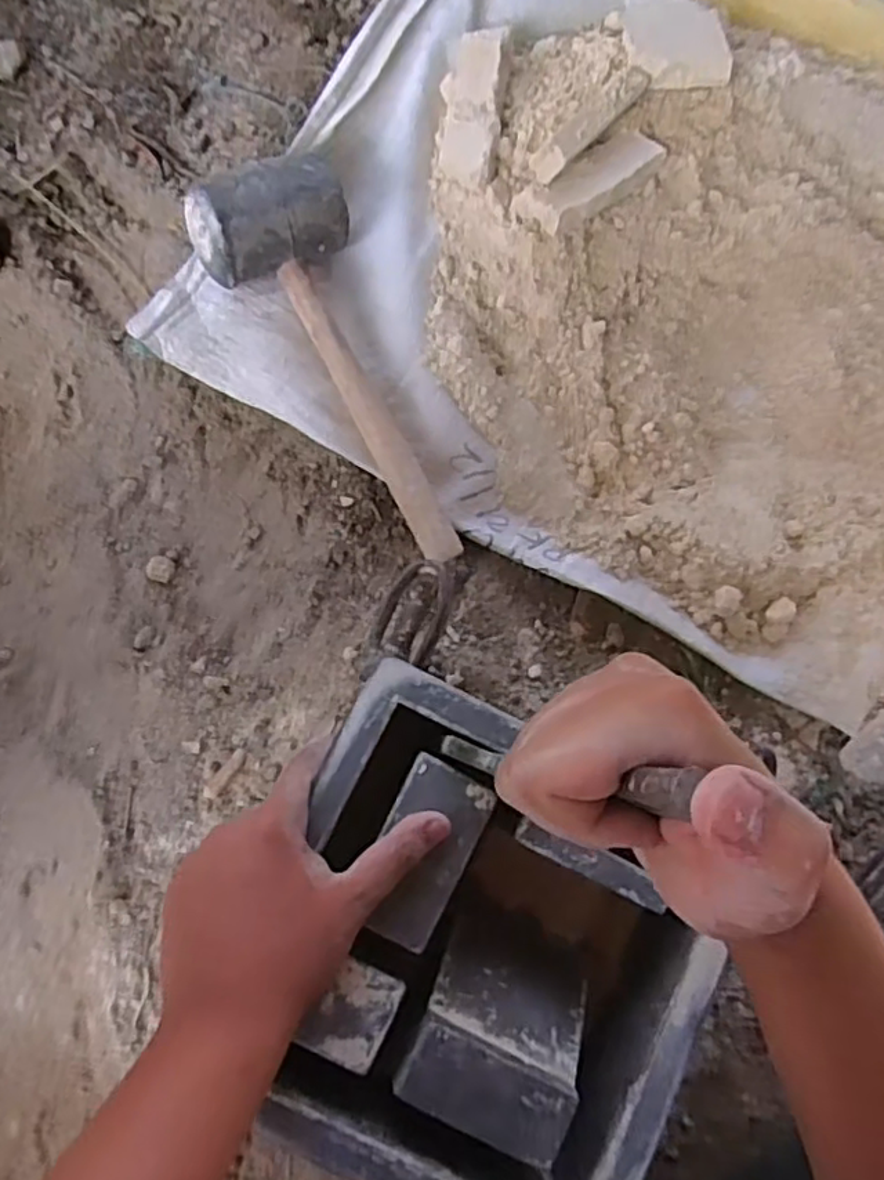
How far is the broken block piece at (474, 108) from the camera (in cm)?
55.8
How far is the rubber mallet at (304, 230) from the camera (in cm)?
52.8
